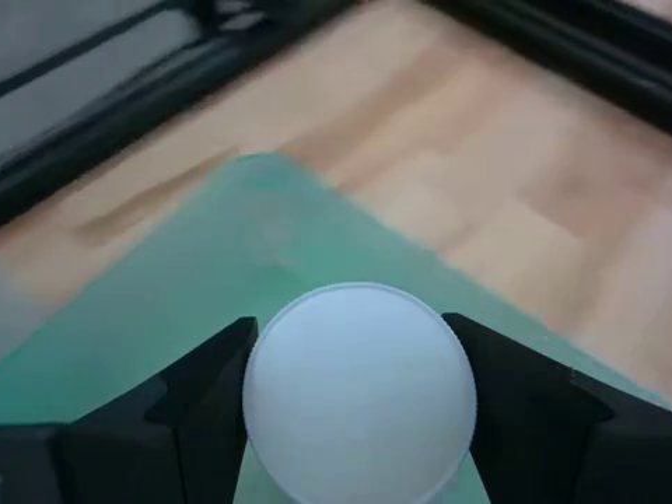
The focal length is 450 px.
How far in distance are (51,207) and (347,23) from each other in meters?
0.250

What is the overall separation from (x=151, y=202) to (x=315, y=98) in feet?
0.420

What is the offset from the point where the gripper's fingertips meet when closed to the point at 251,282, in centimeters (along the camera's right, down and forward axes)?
(-4.6, -0.5, 12.1)

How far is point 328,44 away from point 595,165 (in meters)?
0.198

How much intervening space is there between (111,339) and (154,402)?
0.161 meters

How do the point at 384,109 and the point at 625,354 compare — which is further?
the point at 384,109

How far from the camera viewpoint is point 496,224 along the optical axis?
0.837 ft

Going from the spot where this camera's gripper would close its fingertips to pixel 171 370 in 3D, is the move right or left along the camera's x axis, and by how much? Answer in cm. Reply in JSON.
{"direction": "left", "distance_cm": 3.0}

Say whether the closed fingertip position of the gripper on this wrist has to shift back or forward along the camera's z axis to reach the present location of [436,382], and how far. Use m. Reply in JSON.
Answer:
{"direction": "back", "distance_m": 0.022}

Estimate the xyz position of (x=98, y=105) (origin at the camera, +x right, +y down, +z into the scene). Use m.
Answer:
(-0.144, -0.089, 0.265)

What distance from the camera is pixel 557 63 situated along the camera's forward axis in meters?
0.326

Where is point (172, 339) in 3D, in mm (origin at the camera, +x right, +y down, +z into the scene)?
(-77, 41, 209)

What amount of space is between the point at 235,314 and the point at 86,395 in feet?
0.243

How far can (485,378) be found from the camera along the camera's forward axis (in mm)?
85

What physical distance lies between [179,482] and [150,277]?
0.179m

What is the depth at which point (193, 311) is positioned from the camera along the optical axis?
8.58 inches

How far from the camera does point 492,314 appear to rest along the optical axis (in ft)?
0.737

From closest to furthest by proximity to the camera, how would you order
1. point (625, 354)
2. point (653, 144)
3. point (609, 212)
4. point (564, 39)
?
point (625, 354) → point (609, 212) → point (653, 144) → point (564, 39)

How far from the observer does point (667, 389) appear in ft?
0.697

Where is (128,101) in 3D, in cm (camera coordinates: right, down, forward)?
(-12.7, -9.2, 26.8)

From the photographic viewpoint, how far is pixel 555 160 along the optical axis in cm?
28.3

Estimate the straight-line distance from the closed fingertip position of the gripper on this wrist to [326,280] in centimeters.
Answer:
12.2

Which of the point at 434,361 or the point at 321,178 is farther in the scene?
the point at 321,178

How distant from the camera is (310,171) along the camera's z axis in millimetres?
269

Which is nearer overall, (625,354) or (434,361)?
(434,361)

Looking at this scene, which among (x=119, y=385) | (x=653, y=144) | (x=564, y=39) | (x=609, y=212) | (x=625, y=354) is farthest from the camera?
(x=564, y=39)

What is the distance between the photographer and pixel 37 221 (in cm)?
24.2
